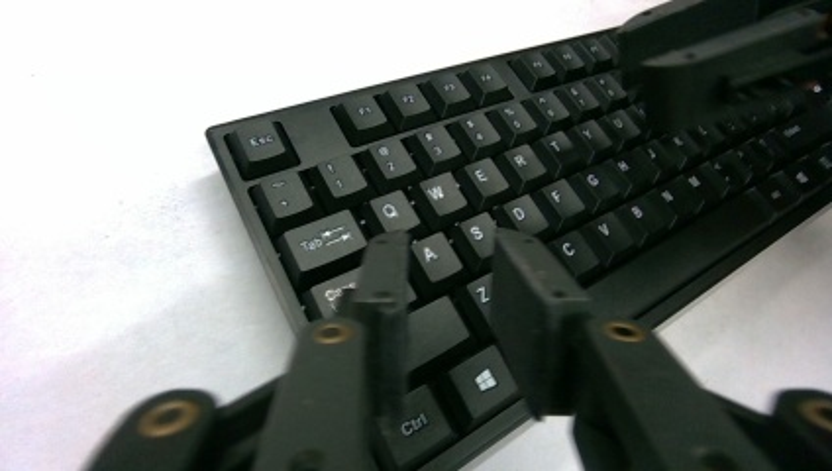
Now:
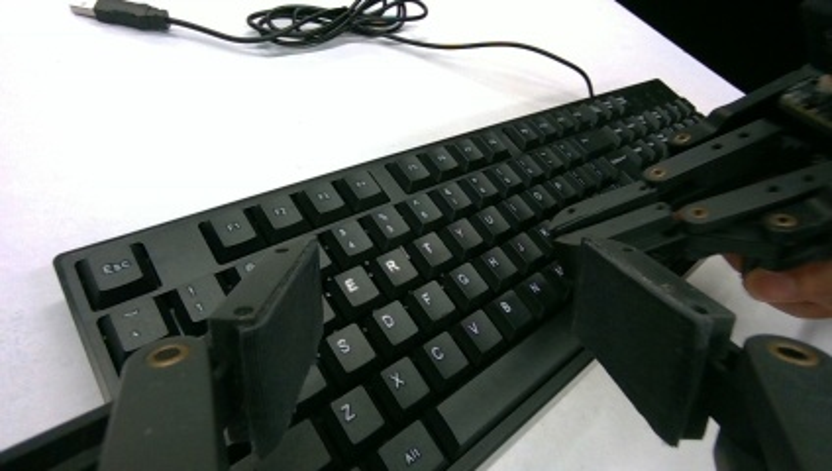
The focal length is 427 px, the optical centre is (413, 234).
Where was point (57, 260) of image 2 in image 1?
[208, 132]
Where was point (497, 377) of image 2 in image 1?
[628, 280]
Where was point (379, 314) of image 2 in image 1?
[510, 207]
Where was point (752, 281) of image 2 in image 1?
out of view
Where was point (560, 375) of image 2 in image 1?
[691, 287]
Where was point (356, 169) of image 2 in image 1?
[478, 64]
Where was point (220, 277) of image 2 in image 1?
[356, 158]
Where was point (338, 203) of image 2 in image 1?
[464, 95]
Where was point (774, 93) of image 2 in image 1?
out of view
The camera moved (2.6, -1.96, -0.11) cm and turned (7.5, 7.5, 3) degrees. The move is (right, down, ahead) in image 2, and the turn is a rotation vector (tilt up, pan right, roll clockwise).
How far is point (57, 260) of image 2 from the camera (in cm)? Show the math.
In image 1: (208, 132)
Lens distortion: small
With the camera's turn undone = (208, 132) rotated by (-7.5, -7.5, -3) degrees = (136, 197)
Shift in x = 136 - 57 = 79 px
Pixels from centre = 136 - 413 = -277 px
Depth = (focal length * move right - pixels from centre * move ahead) / shift = (427 * 2.6 - (-277) * (-0.11)) / 79 = (1110.2 - 30.47) / 79 = 1079.73 / 79 = 13.7 cm
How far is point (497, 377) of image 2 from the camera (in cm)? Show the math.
In image 1: (628, 280)
Lens distortion: small
With the camera's turn undone = (628, 280) rotated by (-7.5, -7.5, -3) degrees = (569, 324)
Shift in x = 569 - 497 = 72 px
Pixels from centre = 569 - 413 = 156 px
Depth = (focal length * move right - pixels from centre * move ahead) / shift = (427 * 2.6 - 156 * (-0.11)) / 72 = (1110.2 - (-17.16)) / 72 = 1127.36 / 72 = 15.7 cm
